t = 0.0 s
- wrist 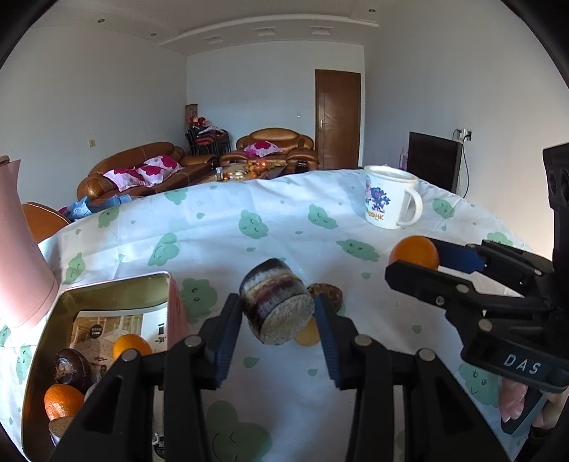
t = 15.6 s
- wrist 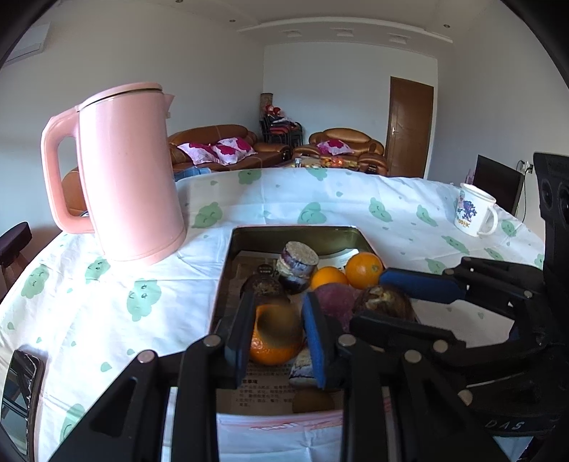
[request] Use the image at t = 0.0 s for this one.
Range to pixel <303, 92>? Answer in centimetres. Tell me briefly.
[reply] About 353.9 centimetres from the camera.
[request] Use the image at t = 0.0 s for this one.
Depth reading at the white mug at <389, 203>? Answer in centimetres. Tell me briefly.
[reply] It's roughly 33.6 centimetres from the lens.
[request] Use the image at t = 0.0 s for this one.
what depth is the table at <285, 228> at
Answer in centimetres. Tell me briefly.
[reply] Depth: 35.8 centimetres.
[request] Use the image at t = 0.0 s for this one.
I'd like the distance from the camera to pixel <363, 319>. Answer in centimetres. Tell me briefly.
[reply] 18.9 centimetres from the camera.
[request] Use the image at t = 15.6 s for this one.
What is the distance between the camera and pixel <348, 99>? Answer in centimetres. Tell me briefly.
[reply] The depth is 352.9 centimetres.
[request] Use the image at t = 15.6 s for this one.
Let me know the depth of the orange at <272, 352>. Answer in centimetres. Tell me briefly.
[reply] Roughly 12.7 centimetres.
